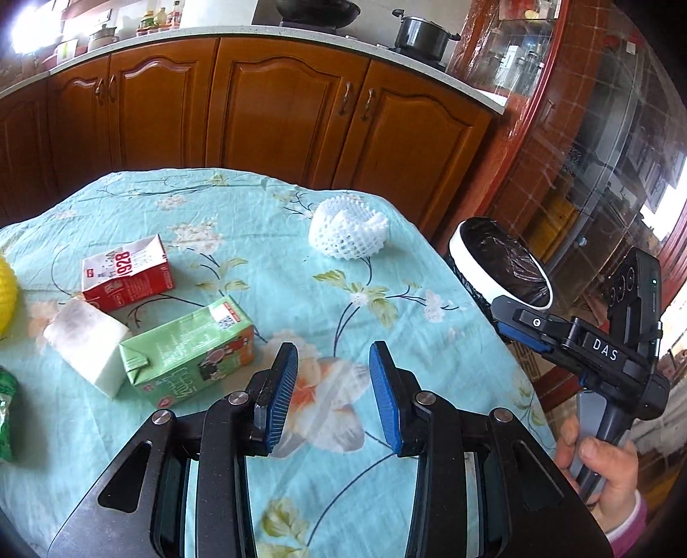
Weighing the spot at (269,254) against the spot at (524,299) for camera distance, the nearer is the spot at (269,254).
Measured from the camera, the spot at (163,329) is 13.7 cm away.
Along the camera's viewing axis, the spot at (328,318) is 23.1 cm out.
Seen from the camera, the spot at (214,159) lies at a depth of 77.3 cm.
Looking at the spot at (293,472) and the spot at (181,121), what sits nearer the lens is the spot at (293,472).
